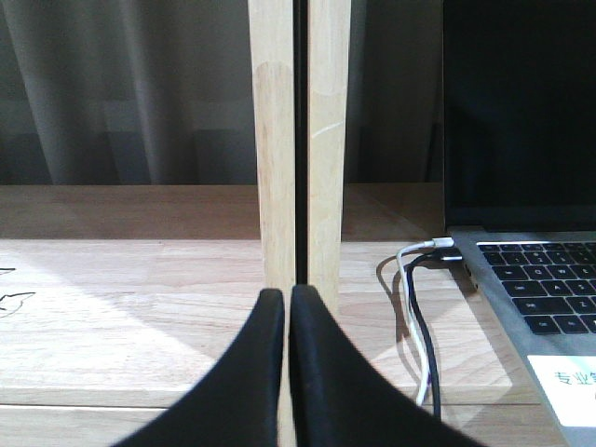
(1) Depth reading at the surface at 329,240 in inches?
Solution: 9.7 inches
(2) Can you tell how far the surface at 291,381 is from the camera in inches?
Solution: 4.1 inches
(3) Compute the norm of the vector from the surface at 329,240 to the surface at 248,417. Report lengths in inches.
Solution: 7.3 inches
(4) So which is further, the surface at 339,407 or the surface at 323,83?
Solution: The surface at 323,83
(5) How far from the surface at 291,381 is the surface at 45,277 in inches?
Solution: 14.3 inches
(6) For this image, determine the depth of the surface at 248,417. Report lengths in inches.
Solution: 2.5 inches
